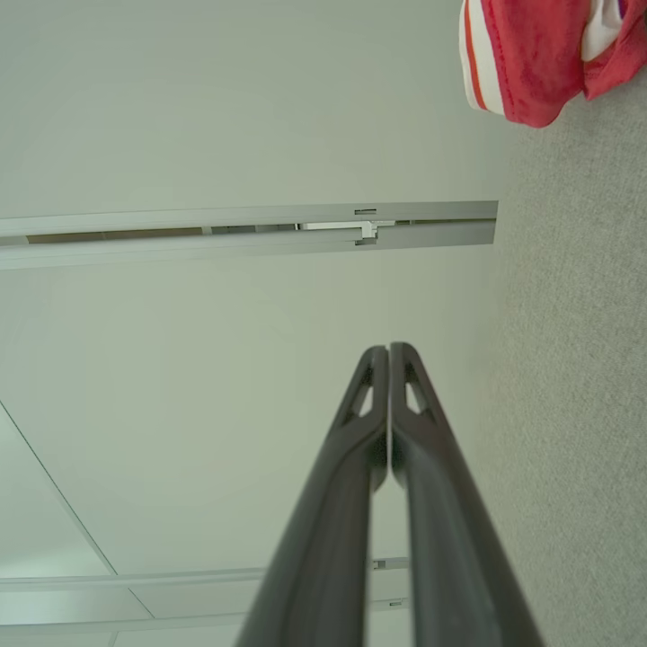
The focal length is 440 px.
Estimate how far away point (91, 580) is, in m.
1.24
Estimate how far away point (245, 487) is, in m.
1.06
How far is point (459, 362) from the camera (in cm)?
89.2
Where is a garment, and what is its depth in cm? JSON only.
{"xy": [549, 54], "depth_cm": 19.3}
